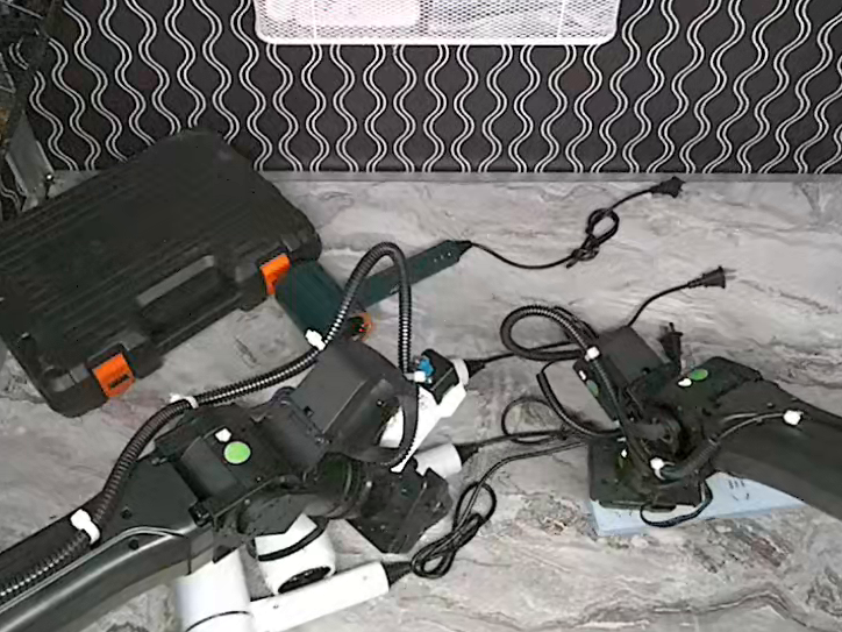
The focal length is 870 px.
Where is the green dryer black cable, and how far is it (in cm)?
(601, 225), 117.4 cm
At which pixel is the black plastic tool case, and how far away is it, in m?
(91, 282), 1.024 m
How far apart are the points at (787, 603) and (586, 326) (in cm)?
35.9
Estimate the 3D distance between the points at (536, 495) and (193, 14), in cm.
70.0
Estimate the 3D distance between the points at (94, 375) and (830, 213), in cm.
97.7
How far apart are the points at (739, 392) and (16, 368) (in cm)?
78.8
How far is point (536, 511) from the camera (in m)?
0.917
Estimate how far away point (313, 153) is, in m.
1.255
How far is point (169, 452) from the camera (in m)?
0.521
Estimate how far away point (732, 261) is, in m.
1.128
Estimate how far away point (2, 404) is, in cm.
100.8
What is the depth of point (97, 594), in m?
0.469
